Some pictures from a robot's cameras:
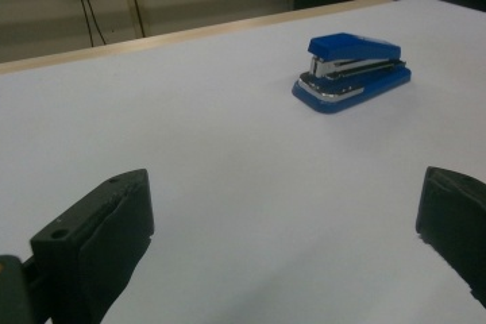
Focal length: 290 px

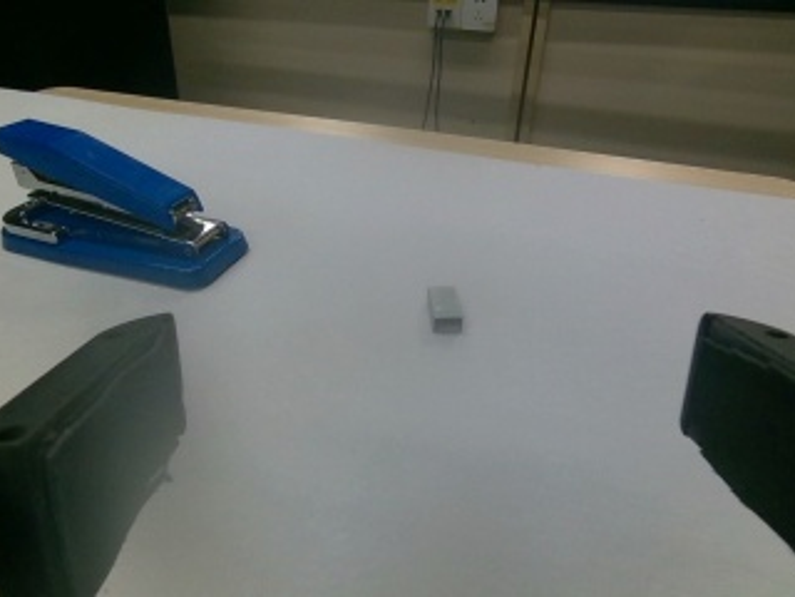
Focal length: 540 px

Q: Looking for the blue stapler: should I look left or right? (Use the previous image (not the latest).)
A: right
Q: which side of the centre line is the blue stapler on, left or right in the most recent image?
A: left
